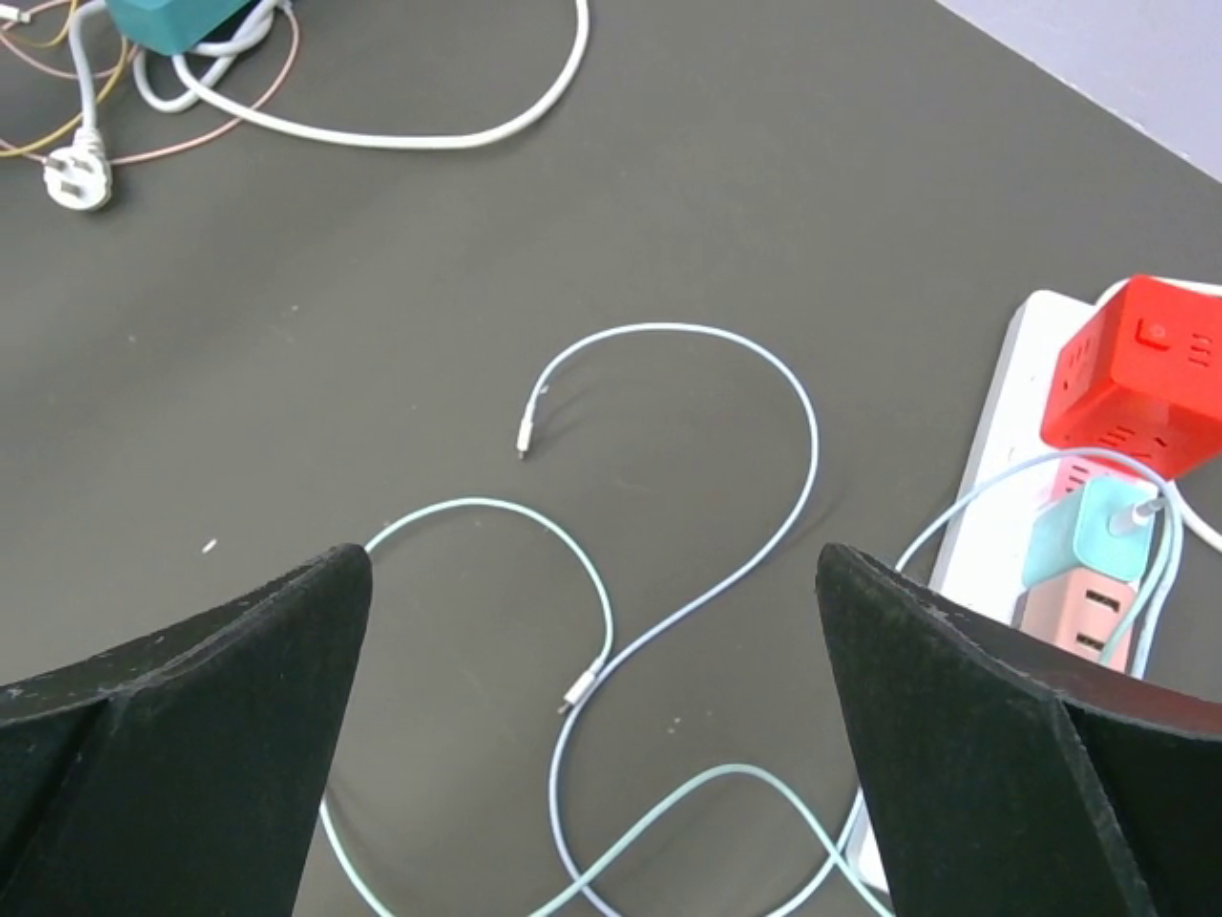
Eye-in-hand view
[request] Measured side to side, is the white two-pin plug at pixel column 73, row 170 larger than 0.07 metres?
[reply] No
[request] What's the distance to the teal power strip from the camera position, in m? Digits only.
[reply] 0.468
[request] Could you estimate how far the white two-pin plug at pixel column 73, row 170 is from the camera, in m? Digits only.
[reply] 0.436
